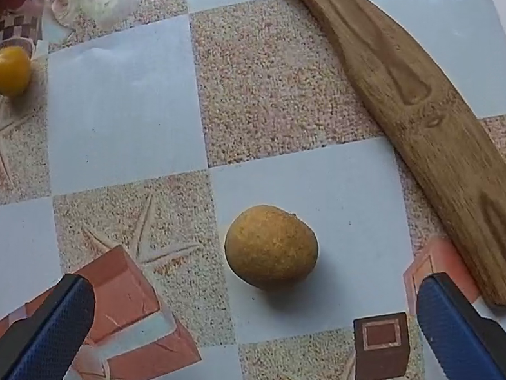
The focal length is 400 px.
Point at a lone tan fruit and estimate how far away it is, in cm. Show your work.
Pixel: (271, 247)
Opposite edges: (229, 227), (313, 270)
Apparent size = sqrt((313 - 229)^2 + (270 - 227)^2) = 94 px
True size: about 2.8 cm
Depth = focal length * true size / apparent size = 400 * 2.8 / 94 = 11.9 cm
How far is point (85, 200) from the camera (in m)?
0.143
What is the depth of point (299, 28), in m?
0.145
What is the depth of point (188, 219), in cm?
13.9
